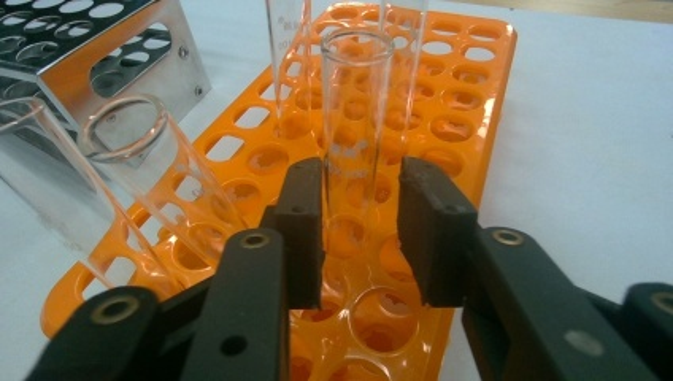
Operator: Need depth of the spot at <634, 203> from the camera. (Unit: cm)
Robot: 17.9
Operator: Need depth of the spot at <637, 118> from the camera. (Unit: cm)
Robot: 21.8
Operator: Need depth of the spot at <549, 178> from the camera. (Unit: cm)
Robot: 19.2
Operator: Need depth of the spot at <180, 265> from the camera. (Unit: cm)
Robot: 11.7
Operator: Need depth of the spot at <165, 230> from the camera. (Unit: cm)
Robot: 12.7
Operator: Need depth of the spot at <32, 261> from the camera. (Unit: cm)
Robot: 17.9
